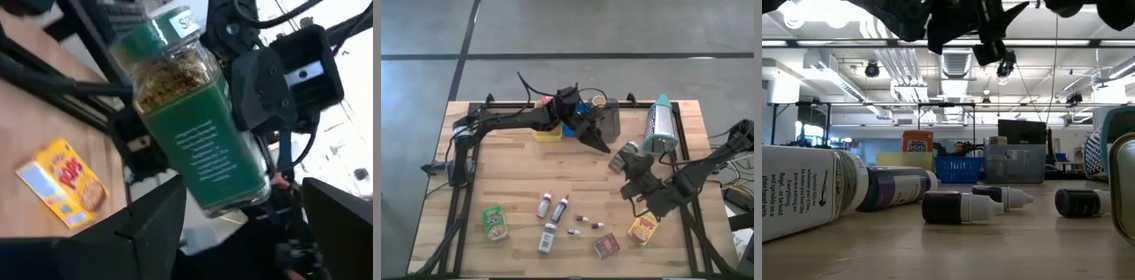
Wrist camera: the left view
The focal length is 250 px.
Would moving the gripper 400 mm in its pointing direction leave it still before the yellow pouch at [63, 183]? Answer: no
Is the yellow pouch at [63, 183] on the gripper's right or left side? Answer: left
